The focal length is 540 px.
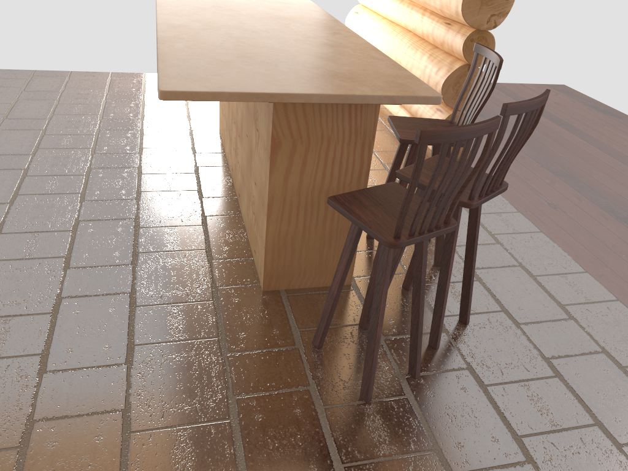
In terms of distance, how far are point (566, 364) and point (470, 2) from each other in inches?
113

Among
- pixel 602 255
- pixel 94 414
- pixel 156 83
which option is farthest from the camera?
pixel 156 83

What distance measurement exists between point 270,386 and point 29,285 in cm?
148

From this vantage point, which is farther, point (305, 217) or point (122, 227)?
point (122, 227)

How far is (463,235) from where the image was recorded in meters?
3.89

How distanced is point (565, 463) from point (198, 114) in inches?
176

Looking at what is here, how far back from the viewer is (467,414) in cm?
247

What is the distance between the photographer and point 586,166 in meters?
5.28

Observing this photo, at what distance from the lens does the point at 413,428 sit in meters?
2.38

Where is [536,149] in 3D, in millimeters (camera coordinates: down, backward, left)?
(-872, -5541, -2271)

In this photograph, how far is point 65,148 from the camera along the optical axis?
4498 mm

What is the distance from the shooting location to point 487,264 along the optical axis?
3589 millimetres

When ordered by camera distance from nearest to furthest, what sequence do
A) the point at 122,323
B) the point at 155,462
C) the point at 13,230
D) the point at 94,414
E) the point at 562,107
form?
the point at 155,462 → the point at 94,414 → the point at 122,323 → the point at 13,230 → the point at 562,107

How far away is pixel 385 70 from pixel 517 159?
3.07m

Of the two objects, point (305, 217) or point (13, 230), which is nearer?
point (305, 217)

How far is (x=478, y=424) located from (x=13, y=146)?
409cm

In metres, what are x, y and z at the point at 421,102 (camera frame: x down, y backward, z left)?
(-0.57, -2.34, -0.46)

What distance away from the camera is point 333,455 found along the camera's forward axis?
2.22m

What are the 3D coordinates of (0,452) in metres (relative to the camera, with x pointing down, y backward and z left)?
(0.83, -2.09, 1.21)

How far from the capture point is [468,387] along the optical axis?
2.62 metres

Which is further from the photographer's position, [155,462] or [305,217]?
[305,217]

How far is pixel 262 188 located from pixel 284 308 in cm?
67

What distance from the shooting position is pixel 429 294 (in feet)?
10.6
